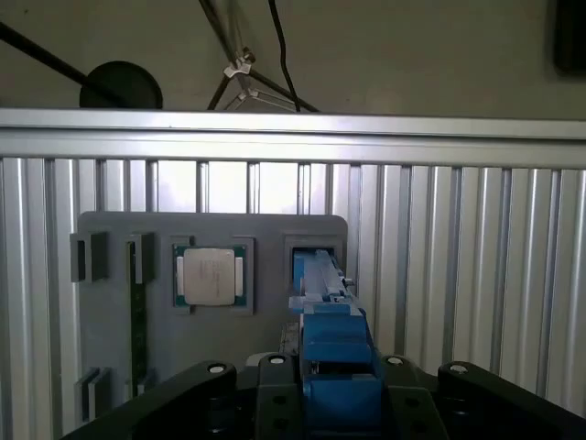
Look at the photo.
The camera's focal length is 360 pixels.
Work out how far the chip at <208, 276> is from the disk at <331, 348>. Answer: 17.1 centimeters
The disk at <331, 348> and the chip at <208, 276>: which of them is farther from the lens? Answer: the chip
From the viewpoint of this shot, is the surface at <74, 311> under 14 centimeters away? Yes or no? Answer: no
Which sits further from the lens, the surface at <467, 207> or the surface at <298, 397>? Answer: the surface at <467, 207>
